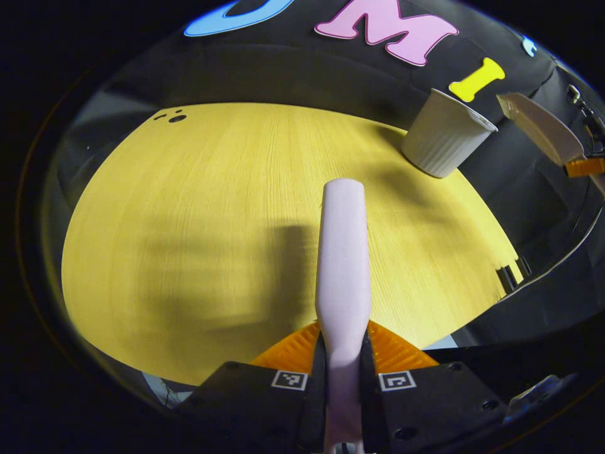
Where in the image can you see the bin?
(444, 135)

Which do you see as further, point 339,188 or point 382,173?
point 382,173

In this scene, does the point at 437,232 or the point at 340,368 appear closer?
the point at 340,368

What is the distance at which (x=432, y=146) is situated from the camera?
386 mm

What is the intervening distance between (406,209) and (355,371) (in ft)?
1.112

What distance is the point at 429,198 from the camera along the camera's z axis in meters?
0.387

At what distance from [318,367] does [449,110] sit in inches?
21.47

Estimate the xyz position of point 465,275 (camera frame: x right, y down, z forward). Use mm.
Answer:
(294, 102, 271)

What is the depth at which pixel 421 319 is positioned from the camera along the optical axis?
0.210 metres

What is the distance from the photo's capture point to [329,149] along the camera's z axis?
41.1cm

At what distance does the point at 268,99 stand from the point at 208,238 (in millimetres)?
537

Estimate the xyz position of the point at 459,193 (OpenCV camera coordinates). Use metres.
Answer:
(0.454, -0.119, 0.455)

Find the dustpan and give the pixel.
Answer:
(540, 128)

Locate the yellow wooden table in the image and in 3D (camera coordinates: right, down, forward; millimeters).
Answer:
[209, 221], at (-123, -9, 246)

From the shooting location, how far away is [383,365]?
0.231 feet

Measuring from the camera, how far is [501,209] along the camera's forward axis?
0.459 metres

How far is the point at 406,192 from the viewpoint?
1.243 feet

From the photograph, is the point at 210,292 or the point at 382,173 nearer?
the point at 210,292

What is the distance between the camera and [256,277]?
21.4cm

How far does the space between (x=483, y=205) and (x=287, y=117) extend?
2.270 feet

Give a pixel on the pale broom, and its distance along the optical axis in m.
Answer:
(343, 252), 0.121 m
